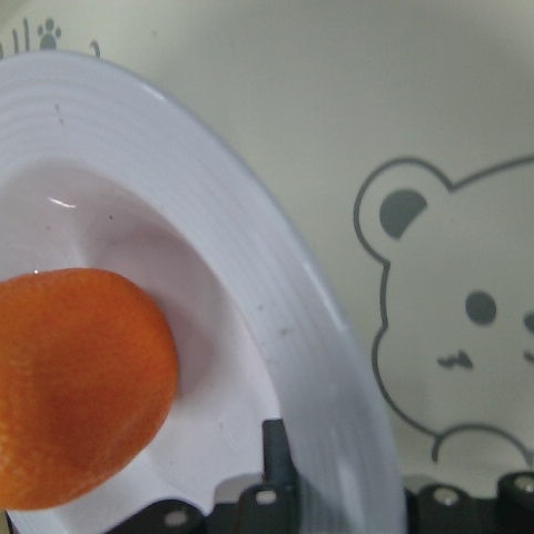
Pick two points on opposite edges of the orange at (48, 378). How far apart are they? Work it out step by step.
Physical size ≈ 6.4 cm
Edges: (15, 278), (86, 492)
Size in pixels = sqrt((86 - 15)^2 + (492 - 278)^2) = 225 px
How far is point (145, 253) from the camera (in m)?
0.17
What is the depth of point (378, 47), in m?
0.17
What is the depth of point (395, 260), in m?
0.17
